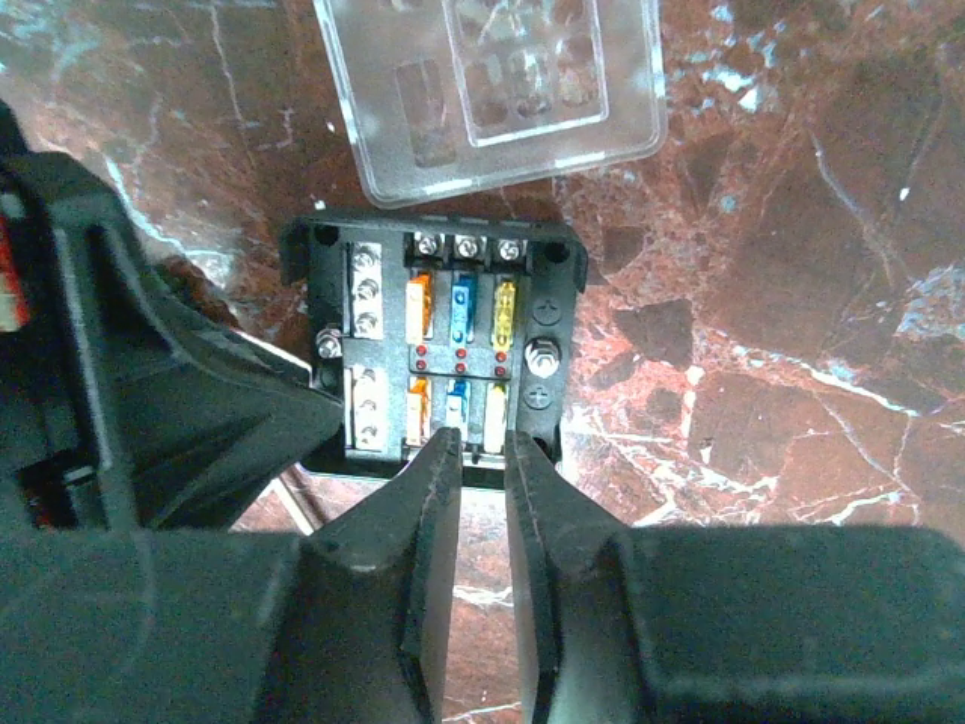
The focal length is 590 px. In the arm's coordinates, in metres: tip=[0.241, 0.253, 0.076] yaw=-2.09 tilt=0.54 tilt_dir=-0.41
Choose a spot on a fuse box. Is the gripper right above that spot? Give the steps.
Fuse box: at (441, 315)
Where the gripper would land: (478, 378)
Error right in the picture ~ -0.011 m
Error up in the picture ~ 0.021 m
Picture right, in the arm's axes = (cos(yaw), sin(yaw)) = (cos(-2.09), sin(-2.09)) = (-0.496, -0.868)
Picture up, in the arm's axes = (-sin(yaw), cos(yaw)) = (0.868, -0.496)
Move = error right * picture right + error up * picture up = -0.011 * (-0.496, -0.868) + 0.021 * (0.868, -0.496) = (0.024, -0.001) m
Goal = tip + move = (0.241, 0.253) + (0.024, -0.001) = (0.265, 0.252) m
Distance to move = sqrt(0.024**2 + (-0.001)**2) = 0.024 m
Lined up (within 0.02 m)? 0.024 >= 0.02, so no
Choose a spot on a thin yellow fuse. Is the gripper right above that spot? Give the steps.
Thin yellow fuse: at (507, 290)
Where the gripper would land: (478, 378)
Error right in the picture ~ 0.010 m
Error up in the picture ~ 0.030 m
Picture right, in the arm's axes = (cos(yaw), sin(yaw)) = (cos(-2.09), sin(-2.09)) = (-0.496, -0.868)
Picture up, in the arm's axes = (-sin(yaw), cos(yaw)) = (0.868, -0.496)
Move = error right * picture right + error up * picture up = 0.010 * (-0.496, -0.868) + 0.030 * (0.868, -0.496) = (0.021, -0.024) m
Goal = tip + move = (0.241, 0.253) + (0.021, -0.024) = (0.262, 0.229) m
Distance to move = sqrt(0.021**2 + (-0.024)**2) = 0.032 m
Lined up (within 0.02 m)? 0.032 >= 0.02, so no
